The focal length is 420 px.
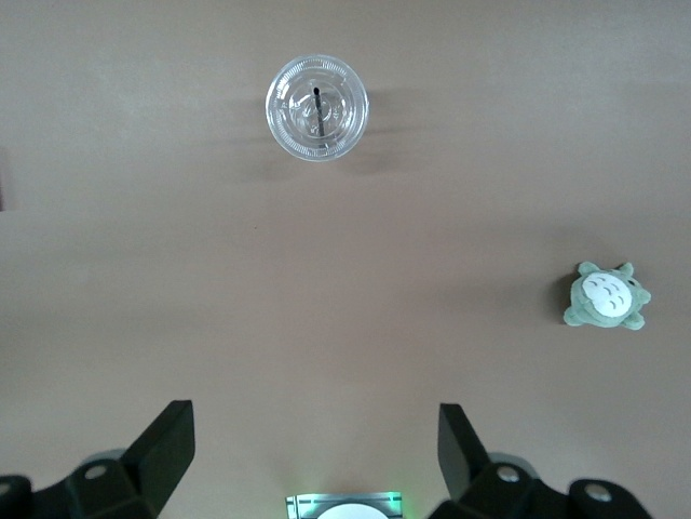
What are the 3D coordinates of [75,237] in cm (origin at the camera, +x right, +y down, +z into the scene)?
(-38.4, -3.4, 58.3)

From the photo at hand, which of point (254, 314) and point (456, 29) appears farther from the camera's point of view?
point (254, 314)

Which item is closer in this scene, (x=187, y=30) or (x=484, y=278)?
(x=187, y=30)

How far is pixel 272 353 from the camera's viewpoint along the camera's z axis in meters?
0.63

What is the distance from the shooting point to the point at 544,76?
524 millimetres

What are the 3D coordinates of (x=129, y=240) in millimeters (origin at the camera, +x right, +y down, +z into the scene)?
(-308, -29, 584)

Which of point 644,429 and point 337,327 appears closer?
point 337,327

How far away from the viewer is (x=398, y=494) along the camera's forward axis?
69.8cm

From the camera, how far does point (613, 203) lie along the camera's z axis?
1.856 ft

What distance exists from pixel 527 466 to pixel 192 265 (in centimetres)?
61.9

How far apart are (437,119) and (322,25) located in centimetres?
18.4

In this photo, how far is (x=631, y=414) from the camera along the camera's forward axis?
0.65 m

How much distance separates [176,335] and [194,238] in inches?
6.07

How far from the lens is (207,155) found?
552mm

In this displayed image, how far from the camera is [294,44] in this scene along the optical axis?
517 mm

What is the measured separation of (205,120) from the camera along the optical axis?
1.774 ft

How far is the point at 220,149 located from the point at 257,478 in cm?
52.7

